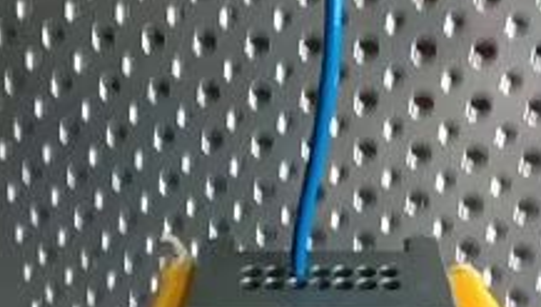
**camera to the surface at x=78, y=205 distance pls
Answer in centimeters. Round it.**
About 32 centimeters

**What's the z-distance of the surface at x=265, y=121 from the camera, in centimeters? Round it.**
About 28 centimeters

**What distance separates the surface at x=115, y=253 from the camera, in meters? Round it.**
About 0.33 meters

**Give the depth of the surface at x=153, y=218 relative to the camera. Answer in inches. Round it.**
About 12 inches

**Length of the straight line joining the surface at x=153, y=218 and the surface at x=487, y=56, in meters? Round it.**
About 0.15 meters

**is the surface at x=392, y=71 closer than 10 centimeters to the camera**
No

